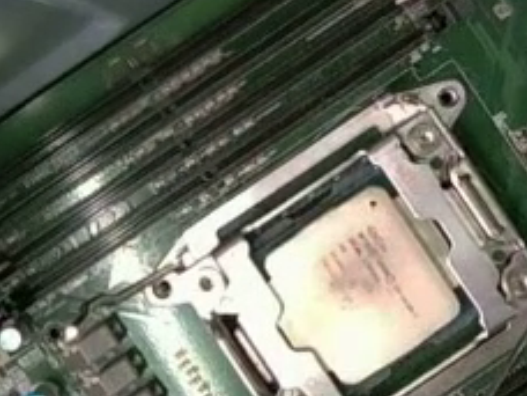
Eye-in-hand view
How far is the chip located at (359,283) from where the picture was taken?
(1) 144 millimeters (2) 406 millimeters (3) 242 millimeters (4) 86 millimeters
3
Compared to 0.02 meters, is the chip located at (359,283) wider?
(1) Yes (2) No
1
